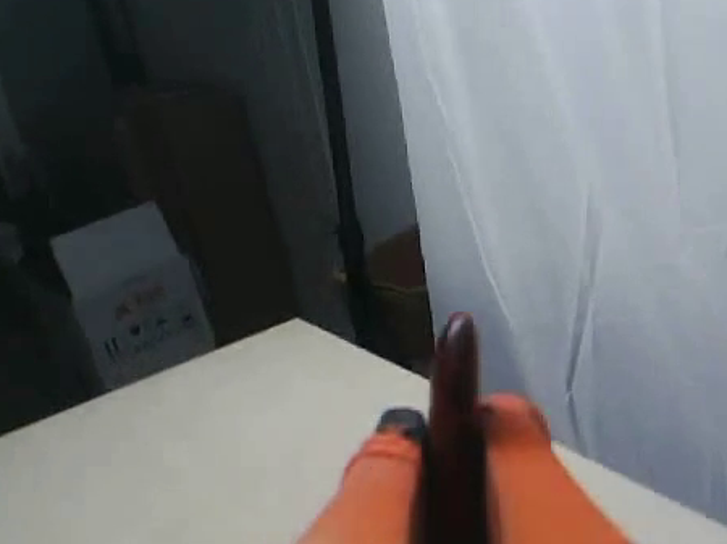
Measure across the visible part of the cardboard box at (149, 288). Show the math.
Real size: about 22.3 cm
Edge pixels: (72, 317), (193, 273)
Size in pixels = sqrt((193 - 72)^2 + (317 - 273)^2) = 129 px
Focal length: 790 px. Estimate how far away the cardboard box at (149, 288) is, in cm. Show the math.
Depth = focal length * real size / size in pixels = 790 * 22.3 / 129 = 136.6 cm
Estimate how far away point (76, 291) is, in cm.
137.9
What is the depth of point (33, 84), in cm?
227.6
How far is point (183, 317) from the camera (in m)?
1.509
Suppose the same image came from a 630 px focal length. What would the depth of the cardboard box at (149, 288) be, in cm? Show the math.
Depth = focal length * real size / size in pixels = 630 * 22.3 / 129 = 108.9 cm
